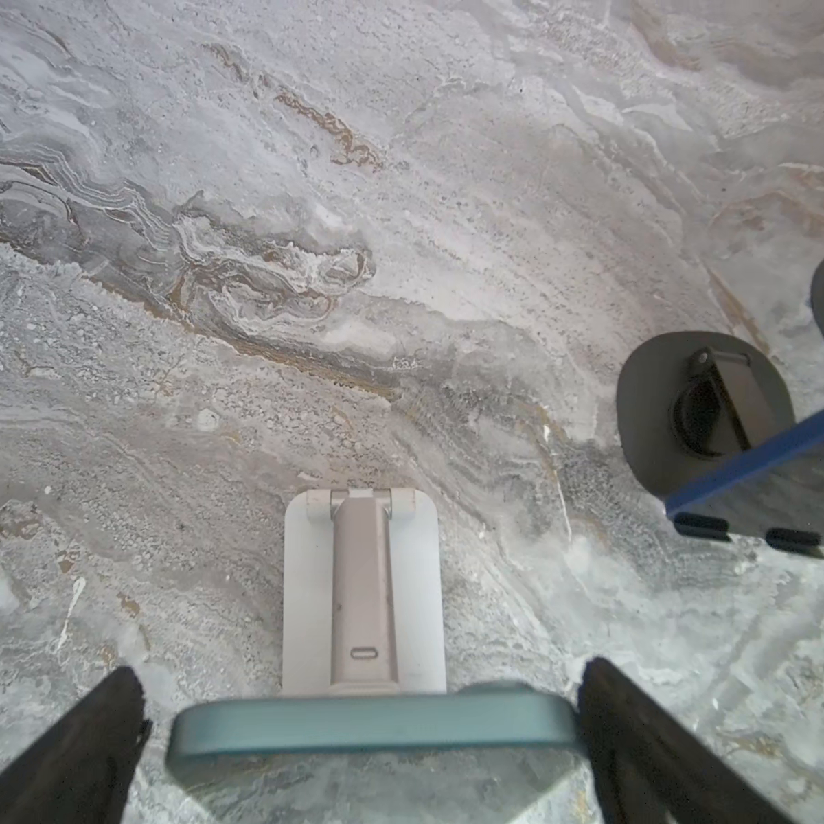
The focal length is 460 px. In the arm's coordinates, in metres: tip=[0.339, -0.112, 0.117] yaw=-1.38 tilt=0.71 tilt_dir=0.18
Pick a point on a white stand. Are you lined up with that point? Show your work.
White stand: pixel (310, 527)
Spot straight below the gripper: (354, 693)
Error right in the picture: about -0.018 m
Error up in the picture: about 0.035 m
Picture right, in the arm's axes = (cos(yaw), sin(yaw)) = (cos(-1.38), sin(-1.38)) = (0.190, -0.982)
Picture up, in the arm's axes = (-sin(yaw), cos(yaw)) = (0.982, 0.190)
Move = error right * picture right + error up * picture up = -0.018 * (0.190, -0.982) + 0.035 * (0.982, 0.190) = (0.031, 0.024) m
Target = tip + move = (0.339, -0.112) + (0.031, 0.024) = (0.370, -0.088) m
Length of the move = sqrt(0.031^2 + 0.024^2) = 0.039 m
Lined up (within 0.02 m)? 0.039 >= 0.02, so no
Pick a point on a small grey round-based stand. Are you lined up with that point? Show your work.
Small grey round-based stand: pixel (667, 407)
Spot straight below the gripper: (354, 693)
Error right in the picture: about 0.149 m
Error up in the picture: about 0.085 m
Picture right, in the arm's axes = (cos(yaw), sin(yaw)) = (cos(-1.38), sin(-1.38)) = (0.190, -0.982)
Picture up, in the arm's axes = (-sin(yaw), cos(yaw)) = (0.982, 0.190)
Move = error right * picture right + error up * picture up = 0.149 * (0.190, -0.982) + 0.085 * (0.982, 0.190) = (0.112, -0.130) m
Target = tip + move = (0.339, -0.112) + (0.112, -0.130) = (0.451, -0.242) m
Length of the move = sqrt(0.112^2 + (-0.130)^2) = 0.172 m
Lined up (within 0.02 m)? 0.172 >= 0.02, so no
